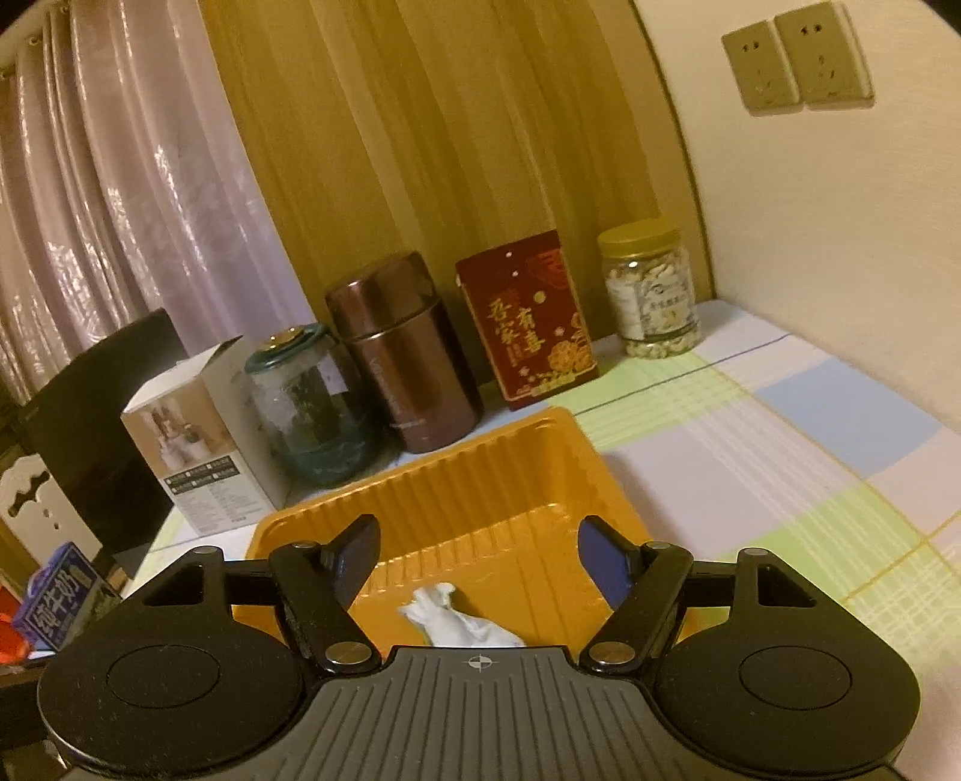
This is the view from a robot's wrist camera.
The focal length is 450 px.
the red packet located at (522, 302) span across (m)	0.10
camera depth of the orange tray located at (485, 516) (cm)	34
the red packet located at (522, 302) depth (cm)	43
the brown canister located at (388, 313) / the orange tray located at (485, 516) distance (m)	0.21
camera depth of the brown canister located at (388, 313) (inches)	16
